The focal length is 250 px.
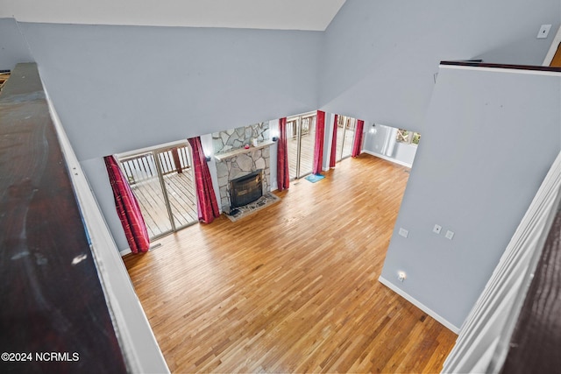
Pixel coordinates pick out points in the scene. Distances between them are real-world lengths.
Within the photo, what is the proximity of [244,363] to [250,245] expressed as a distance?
7.19 ft

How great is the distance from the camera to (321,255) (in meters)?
4.94

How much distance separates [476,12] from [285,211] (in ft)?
15.7

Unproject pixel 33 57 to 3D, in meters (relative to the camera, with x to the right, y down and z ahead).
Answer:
(-2.98, -1.57, 3.07)

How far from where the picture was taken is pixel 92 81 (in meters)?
3.50

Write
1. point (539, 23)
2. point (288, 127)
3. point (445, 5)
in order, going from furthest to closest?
point (288, 127)
point (445, 5)
point (539, 23)

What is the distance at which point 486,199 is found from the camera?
2.84 metres

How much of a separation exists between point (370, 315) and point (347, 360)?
31.1 inches

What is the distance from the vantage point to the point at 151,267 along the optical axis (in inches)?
182

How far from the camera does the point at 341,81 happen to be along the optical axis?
536cm

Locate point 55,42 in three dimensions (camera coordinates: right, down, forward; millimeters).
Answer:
(-2782, -1789, 3141)

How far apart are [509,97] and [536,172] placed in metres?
0.76

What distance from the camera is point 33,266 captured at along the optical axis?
1.06 feet

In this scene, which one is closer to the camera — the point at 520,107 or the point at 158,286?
the point at 520,107

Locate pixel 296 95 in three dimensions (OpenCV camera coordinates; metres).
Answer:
(0.36, -2.07, 5.71)

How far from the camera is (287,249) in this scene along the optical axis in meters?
5.09

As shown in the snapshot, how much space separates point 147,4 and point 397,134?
7848 millimetres

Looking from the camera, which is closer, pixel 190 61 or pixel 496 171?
pixel 496 171

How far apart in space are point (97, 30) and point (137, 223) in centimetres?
310

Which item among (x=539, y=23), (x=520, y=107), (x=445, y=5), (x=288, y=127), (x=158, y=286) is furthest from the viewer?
(x=288, y=127)

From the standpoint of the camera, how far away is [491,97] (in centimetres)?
252

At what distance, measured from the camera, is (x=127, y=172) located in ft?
22.3

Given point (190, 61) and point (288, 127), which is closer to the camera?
point (190, 61)
